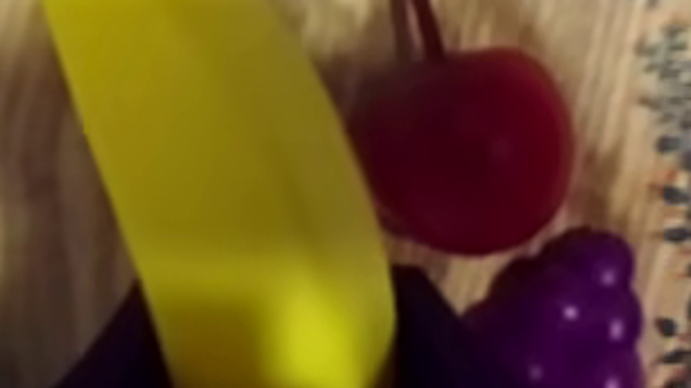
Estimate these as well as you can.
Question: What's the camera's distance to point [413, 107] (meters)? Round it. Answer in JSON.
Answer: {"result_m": 0.19}

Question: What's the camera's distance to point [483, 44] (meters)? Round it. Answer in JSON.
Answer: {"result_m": 0.23}

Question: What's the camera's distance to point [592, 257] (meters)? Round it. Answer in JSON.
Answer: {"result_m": 0.22}

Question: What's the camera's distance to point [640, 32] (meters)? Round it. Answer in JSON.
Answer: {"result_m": 0.23}

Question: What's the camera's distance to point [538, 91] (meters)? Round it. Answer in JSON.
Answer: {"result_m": 0.21}

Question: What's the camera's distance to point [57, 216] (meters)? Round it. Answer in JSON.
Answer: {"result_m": 0.23}

